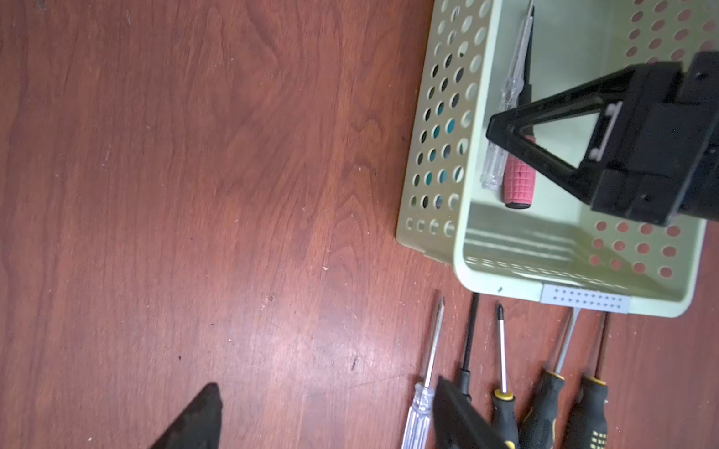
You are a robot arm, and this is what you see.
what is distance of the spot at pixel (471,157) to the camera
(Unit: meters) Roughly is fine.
0.17 meters
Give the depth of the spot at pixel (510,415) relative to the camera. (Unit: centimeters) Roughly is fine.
28 centimeters
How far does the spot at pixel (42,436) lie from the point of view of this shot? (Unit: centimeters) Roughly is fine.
17 centimeters
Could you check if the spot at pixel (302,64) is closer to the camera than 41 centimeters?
yes
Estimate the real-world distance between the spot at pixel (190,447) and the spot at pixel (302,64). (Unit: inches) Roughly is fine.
8 inches
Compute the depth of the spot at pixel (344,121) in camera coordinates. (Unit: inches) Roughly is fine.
9 inches
